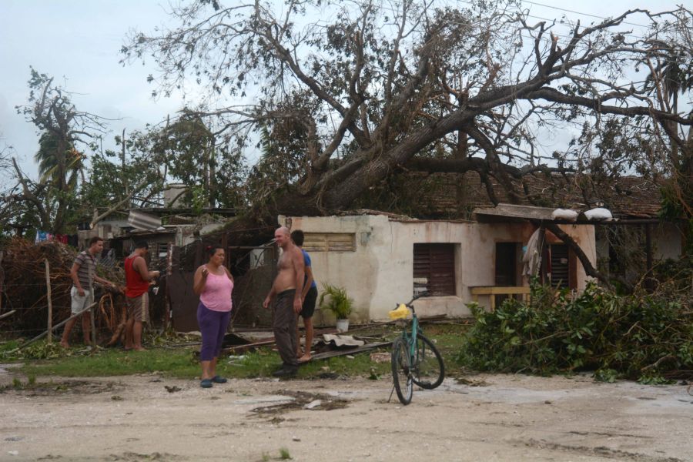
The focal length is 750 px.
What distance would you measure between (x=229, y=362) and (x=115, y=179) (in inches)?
690

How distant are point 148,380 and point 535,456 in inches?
225

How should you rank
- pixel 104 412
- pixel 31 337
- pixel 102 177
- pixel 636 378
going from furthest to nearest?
pixel 102 177 → pixel 31 337 → pixel 636 378 → pixel 104 412

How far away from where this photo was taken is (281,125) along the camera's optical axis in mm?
18000

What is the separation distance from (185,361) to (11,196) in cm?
1357

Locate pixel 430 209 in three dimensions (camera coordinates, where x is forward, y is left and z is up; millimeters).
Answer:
(21797, -2436, 612)

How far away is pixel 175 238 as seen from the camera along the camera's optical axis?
63.7 feet

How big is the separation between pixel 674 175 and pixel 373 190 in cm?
763

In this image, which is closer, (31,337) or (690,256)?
(31,337)

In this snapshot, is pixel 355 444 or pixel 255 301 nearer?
pixel 355 444

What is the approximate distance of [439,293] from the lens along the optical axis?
56.8 feet

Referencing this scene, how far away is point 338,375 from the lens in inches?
395

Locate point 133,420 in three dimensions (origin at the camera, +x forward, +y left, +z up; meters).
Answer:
(7.18, 2.03, -1.80)

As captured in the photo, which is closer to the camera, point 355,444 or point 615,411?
point 355,444

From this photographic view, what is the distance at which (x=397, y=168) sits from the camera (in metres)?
18.3

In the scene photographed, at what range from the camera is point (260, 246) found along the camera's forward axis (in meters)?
15.2

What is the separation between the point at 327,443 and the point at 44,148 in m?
32.1

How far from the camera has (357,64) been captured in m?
17.0

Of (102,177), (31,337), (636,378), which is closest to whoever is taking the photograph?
(636,378)

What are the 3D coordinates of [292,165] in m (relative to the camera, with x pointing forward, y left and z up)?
(17.88, 1.29, 1.56)

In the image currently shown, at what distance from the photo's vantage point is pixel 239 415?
24.3 feet

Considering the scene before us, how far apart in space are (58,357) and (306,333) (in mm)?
4078

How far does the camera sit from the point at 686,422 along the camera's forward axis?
23.4ft
